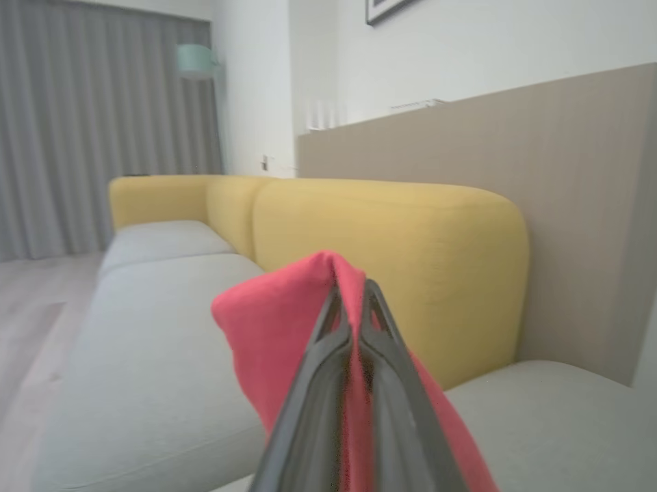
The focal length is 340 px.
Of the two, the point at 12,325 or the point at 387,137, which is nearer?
the point at 387,137

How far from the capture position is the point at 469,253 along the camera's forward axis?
0.584 meters

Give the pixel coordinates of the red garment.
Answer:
(267, 342)

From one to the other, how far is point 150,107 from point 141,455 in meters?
3.451

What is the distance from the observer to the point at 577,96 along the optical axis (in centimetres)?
60.2

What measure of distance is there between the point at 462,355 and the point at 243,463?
425 millimetres

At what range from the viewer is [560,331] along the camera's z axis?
665 mm

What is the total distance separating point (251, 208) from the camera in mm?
1578

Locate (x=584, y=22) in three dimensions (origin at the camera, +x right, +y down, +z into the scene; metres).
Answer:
(0.643, -0.565, 0.788)

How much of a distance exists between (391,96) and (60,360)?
68.39 inches

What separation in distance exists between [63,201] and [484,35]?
3427 millimetres

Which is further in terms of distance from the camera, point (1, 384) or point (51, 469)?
point (1, 384)

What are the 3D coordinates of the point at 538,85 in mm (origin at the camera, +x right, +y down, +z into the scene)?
(434, -333, 663)

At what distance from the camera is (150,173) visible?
3.287m

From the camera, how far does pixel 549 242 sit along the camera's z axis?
67.5 cm

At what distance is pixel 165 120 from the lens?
3273mm

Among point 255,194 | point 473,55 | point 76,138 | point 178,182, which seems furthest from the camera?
point 76,138

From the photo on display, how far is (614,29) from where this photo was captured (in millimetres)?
733
